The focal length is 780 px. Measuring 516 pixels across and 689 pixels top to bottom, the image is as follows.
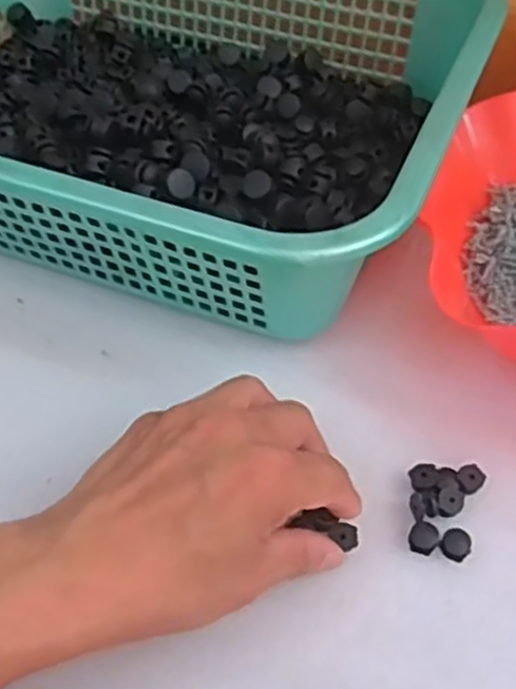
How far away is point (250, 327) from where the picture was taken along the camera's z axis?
16.55 inches

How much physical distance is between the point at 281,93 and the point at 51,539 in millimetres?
355

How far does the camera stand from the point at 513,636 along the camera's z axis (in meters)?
0.330

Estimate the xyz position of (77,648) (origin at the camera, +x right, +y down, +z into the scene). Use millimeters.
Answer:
(-63, 106, 267)

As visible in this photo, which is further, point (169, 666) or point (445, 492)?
point (445, 492)

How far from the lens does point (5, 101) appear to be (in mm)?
503

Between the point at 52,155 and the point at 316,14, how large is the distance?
0.229 meters

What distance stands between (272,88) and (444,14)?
0.120 metres

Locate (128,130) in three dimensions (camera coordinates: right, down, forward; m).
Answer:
(-0.073, -0.120, 0.446)

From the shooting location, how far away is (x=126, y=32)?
0.605 m

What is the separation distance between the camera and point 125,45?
576 millimetres

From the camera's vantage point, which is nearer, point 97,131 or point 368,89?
point 97,131

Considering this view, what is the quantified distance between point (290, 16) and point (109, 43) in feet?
0.443

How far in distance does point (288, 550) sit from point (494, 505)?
0.114 m

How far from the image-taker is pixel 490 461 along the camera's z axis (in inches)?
15.09

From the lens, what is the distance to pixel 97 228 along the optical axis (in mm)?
400

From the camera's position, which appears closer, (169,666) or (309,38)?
(169,666)

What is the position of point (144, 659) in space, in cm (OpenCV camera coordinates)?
(-4.8, 13.2, 32.0)

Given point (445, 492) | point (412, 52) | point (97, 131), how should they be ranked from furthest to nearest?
point (412, 52) > point (97, 131) > point (445, 492)

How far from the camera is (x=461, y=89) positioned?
41.2 cm

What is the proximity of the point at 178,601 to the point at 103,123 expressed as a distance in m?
0.276

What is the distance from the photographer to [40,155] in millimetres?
437

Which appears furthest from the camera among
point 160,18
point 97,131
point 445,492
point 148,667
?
point 160,18
